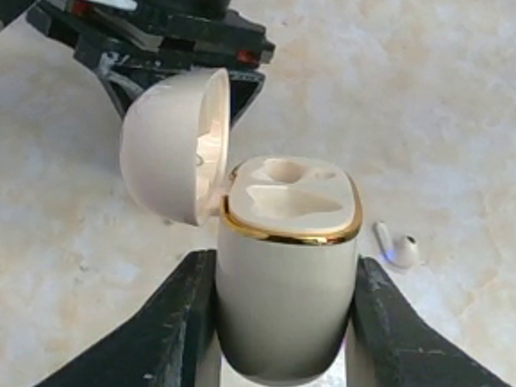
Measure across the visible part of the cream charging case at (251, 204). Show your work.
Actual span ~ 4.9 cm
Edge pixels: (177, 77), (337, 351)
Apparent span = sqrt((337 - 177)**2 + (351 - 77)**2) = 317 px
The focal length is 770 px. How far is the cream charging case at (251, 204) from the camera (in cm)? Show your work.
Distance = focal length * actual span / apparent span = 770 * 4.9 / 317 = 11.9 cm
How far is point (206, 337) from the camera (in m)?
0.113
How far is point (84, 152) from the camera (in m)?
0.432
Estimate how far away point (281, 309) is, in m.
0.114
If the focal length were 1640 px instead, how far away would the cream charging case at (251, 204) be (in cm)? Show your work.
Distance = focal length * actual span / apparent span = 1640 * 4.9 / 317 = 25.4 cm
